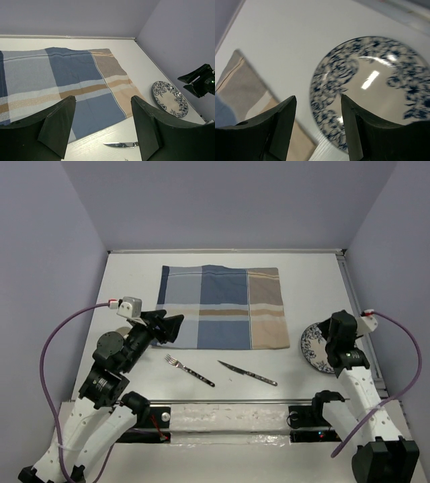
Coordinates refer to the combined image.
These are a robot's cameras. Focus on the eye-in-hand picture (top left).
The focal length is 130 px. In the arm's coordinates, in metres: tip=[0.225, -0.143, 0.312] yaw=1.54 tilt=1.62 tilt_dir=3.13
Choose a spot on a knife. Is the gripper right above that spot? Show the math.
Knife: at (120, 145)
Where the gripper would land: (67, 157)
Gap right in the image: about 0.167 m
Gap up in the image: about 0.052 m
Image right, in the arm's axes = (cos(yaw), sin(yaw)) = (cos(1.54), sin(1.54)) = (0.031, 1.000)
Image up, in the arm's axes = (-sin(yaw), cos(yaw)) = (-1.000, 0.031)
Move = gap right * image right + gap up * image up = 0.167 * (0.031, 1.000) + 0.052 * (-1.000, 0.031) = (-0.047, 0.169) m
Target = tip + move = (0.225, -0.143) + (-0.047, 0.169) = (0.178, 0.026) m
Distance to move = sqrt((-0.047)^2 + 0.169^2) = 0.175 m
Lined up (within 0.02 m)? 0.175 >= 0.02, so no
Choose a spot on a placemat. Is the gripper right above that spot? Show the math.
Placemat: at (67, 74)
Where the gripper would land: (67, 157)
Gap right in the image: about -0.061 m
Gap up in the image: about 0.299 m
Image right, in the arm's axes = (cos(yaw), sin(yaw)) = (cos(1.54), sin(1.54)) = (0.031, 1.000)
Image up, in the arm's axes = (-sin(yaw), cos(yaw)) = (-1.000, 0.031)
Move = gap right * image right + gap up * image up = -0.061 * (0.031, 1.000) + 0.299 * (-1.000, 0.031) = (-0.301, -0.052) m
Target = tip + move = (0.225, -0.143) + (-0.301, -0.052) = (-0.076, -0.195) m
Distance to move = sqrt((-0.301)^2 + (-0.052)^2) = 0.305 m
Lined up (within 0.02 m)? 0.305 >= 0.02, so no
